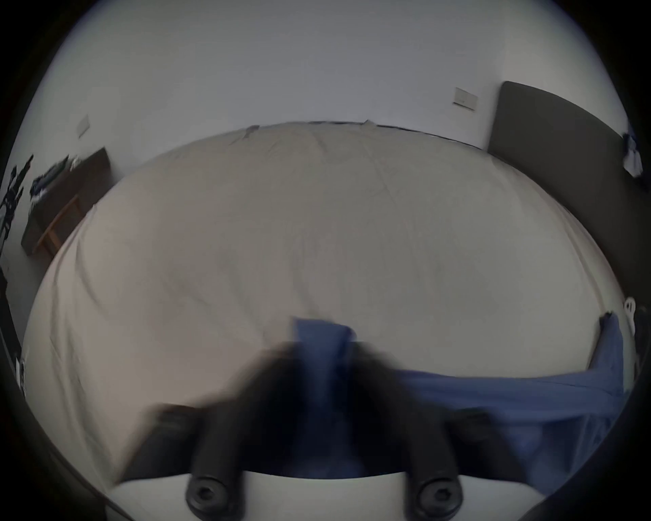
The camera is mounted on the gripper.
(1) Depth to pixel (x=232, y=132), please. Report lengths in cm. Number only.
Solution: 63.6
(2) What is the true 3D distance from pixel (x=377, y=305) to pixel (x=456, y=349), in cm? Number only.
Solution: 6.4
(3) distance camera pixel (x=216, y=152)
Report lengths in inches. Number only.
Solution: 16.7
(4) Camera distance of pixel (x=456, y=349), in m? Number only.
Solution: 0.100
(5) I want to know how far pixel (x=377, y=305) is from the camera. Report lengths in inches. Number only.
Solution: 5.0
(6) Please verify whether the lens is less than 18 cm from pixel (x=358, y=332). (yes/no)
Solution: yes
